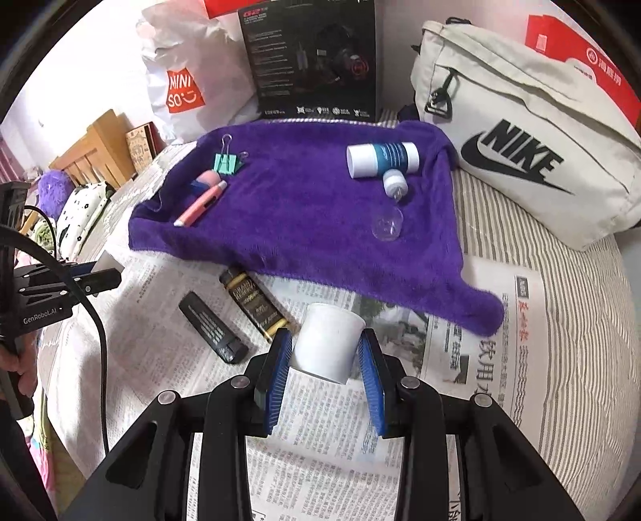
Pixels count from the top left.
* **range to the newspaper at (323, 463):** 0.123 m.
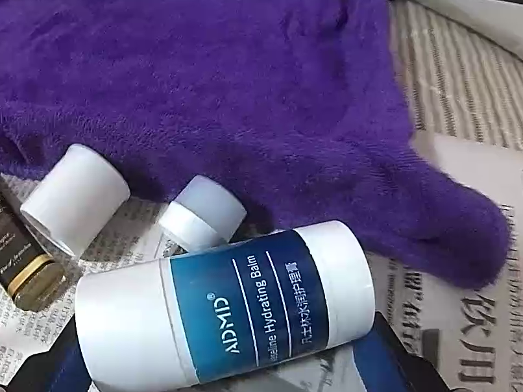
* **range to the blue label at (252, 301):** 0.092 m.
